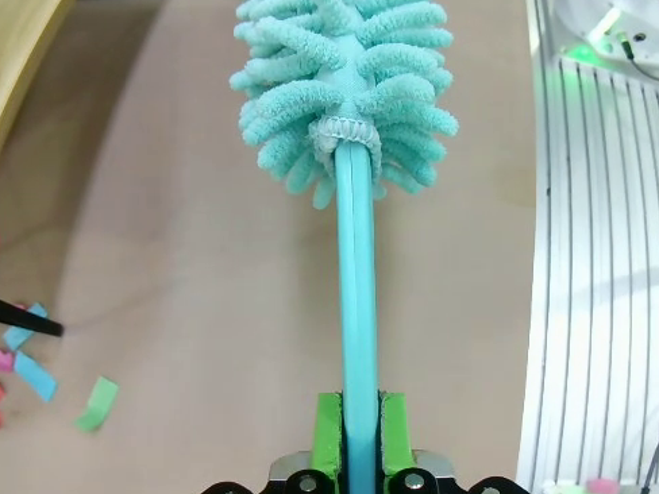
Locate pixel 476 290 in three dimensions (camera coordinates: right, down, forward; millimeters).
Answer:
(121, 35, 392)

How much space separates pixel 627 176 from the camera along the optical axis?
1.933ft

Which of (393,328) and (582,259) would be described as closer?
(393,328)

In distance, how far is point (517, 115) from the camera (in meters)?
0.45

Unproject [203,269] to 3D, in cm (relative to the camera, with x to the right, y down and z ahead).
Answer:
(-10.4, 1.8, 39.6)

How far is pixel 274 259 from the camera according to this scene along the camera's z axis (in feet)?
1.31

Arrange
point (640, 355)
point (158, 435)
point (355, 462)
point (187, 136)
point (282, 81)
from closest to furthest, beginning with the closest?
point (355, 462), point (282, 81), point (158, 435), point (187, 136), point (640, 355)

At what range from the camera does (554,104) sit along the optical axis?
2.036 feet

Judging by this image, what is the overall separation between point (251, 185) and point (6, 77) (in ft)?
0.74

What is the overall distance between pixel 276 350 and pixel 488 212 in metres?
0.22

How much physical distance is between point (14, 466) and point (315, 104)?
41.3cm

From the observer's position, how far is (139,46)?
475 mm

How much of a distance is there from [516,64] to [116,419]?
1.676 feet

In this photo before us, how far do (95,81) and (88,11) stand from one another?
12.4cm

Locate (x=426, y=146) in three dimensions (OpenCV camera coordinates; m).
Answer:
(0.029, -0.031, 0.145)

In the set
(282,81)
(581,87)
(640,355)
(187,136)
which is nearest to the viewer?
(282,81)

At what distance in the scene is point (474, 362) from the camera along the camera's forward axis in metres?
0.37

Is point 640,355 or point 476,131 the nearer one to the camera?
point 476,131

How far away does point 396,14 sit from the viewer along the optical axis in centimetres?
13.6

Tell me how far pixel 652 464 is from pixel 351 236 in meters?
0.57

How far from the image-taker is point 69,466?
0.34 meters

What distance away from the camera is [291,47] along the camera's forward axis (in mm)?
136
